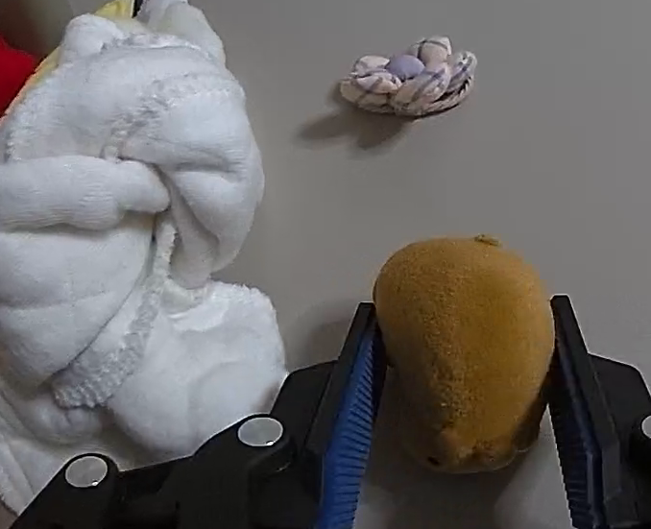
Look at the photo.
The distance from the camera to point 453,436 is 10 cm.
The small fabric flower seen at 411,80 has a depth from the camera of 16 cm.
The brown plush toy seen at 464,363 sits 10 cm from the camera.
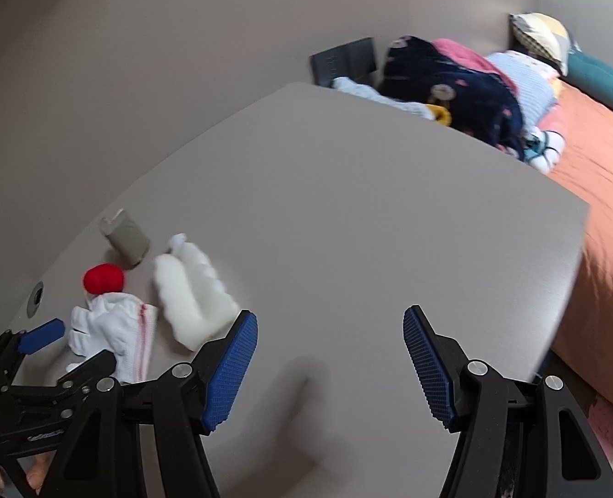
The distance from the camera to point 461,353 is 8 cm.
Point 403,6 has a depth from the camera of 46 cm.
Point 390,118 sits 32 cm from the camera.
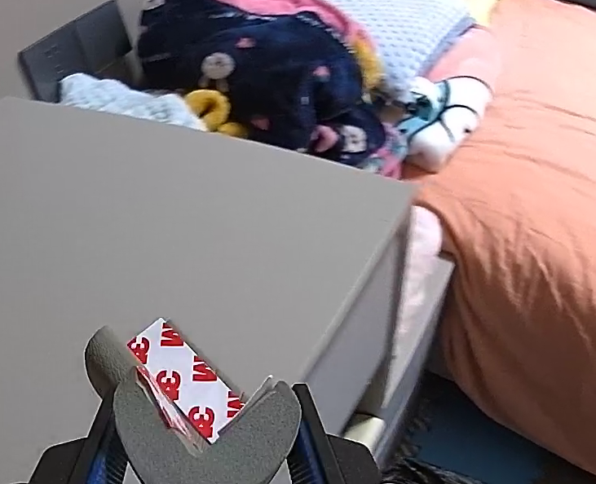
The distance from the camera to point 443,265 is 70 cm.
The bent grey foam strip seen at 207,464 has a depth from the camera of 9 cm.
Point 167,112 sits 49 cm from the camera.
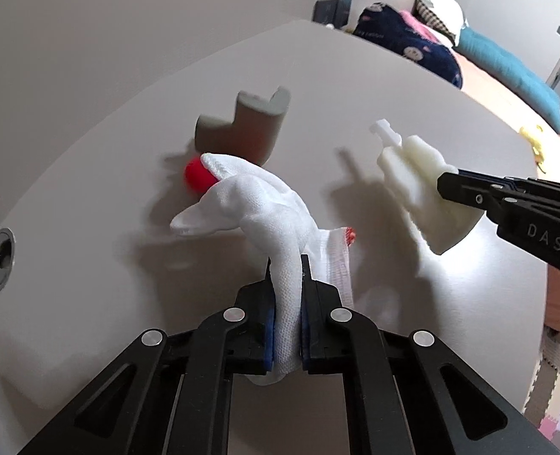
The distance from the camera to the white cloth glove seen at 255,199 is 11 cm.
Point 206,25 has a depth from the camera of 25 cm.
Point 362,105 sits 26 cm from the camera.
